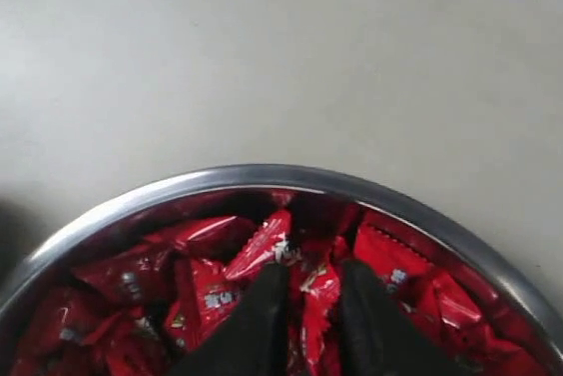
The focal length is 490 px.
Would a 3.4in advance of the TCP along its approach vector fall short of the wide shiny steel bowl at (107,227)?
Answer: Nope
Would the red candy at (136,277) remain out ahead of the end effector after it moves 0.8in forward?
Answer: Yep
Looking at the image, how far left or right of the fingertips is the wide shiny steel bowl? Use inches.
Answer: left: 2.8
Right or left: which way to slide the gripper toward the red candy at (136,277)?
Answer: left
